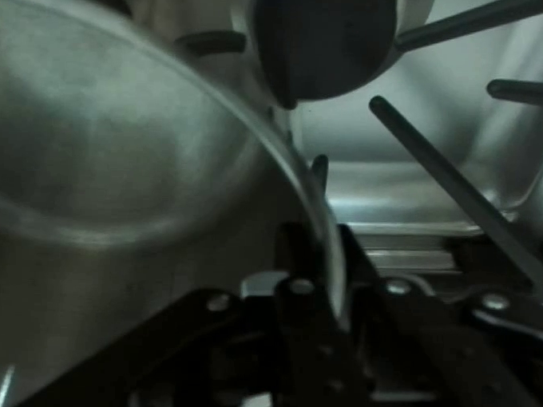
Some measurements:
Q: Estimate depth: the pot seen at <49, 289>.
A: Roughly 0.222 metres
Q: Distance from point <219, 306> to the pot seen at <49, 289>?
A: Roughly 0.130 metres
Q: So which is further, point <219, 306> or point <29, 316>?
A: Point <29, 316>
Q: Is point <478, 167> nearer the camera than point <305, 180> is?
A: No
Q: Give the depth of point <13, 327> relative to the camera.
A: Roughly 0.212 metres
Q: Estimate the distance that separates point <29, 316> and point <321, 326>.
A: Roughly 0.149 metres
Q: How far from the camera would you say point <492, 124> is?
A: Roughly 0.319 metres
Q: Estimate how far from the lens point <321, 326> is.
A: Roughly 0.109 metres
